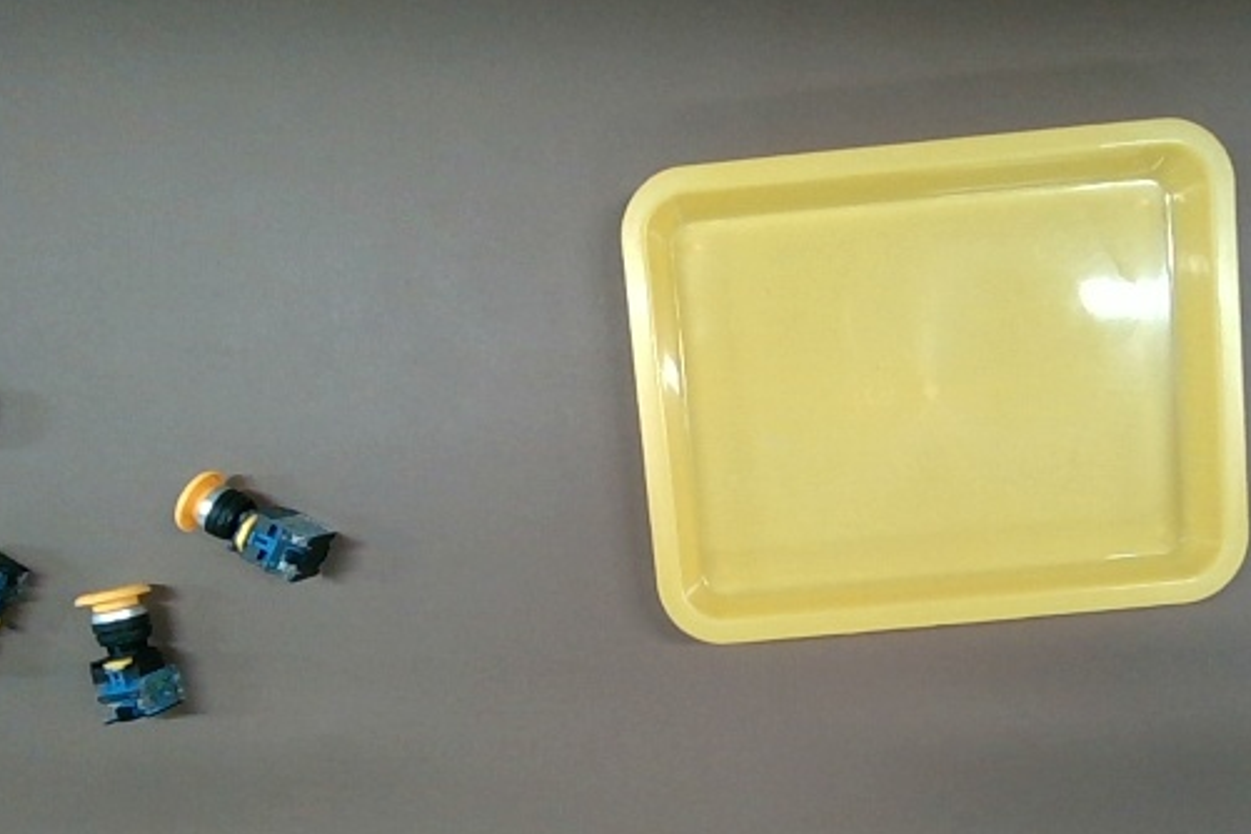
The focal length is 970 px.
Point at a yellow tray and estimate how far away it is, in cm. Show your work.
Pixel: (940, 370)
Opposite edges: (641, 411), (1240, 354)
Apparent span = √((1240 - 641)² + (411 - 354)²) = 602 px
Actual span ≈ 33.3 cm
Depth = focal length × actual span / apparent span = 970 × 33.3 / 602 = 53.7 cm
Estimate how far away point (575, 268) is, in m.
0.559
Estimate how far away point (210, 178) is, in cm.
56.0
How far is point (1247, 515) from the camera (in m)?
0.539
